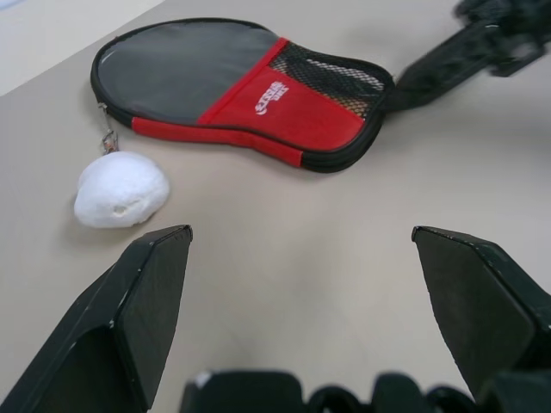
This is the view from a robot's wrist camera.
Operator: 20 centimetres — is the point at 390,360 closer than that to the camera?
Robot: Yes
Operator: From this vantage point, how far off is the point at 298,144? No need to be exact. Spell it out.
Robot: Twenty-four centimetres
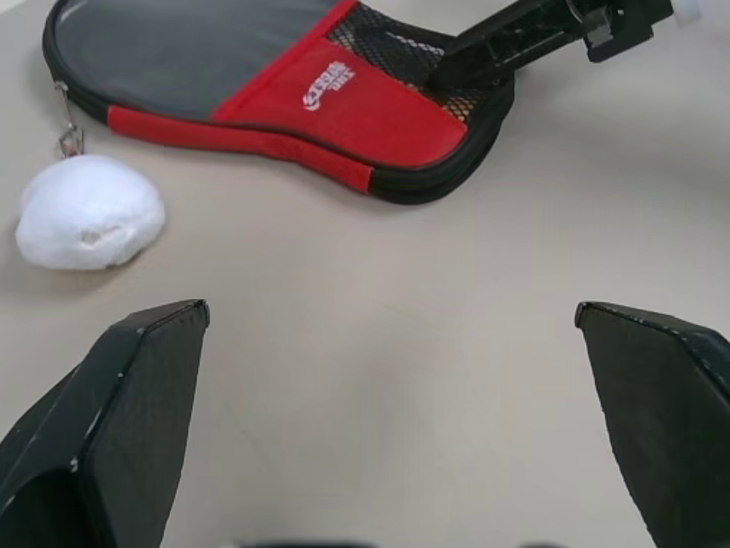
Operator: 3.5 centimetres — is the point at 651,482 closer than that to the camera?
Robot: No
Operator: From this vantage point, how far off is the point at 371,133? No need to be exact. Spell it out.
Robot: Twenty-six centimetres
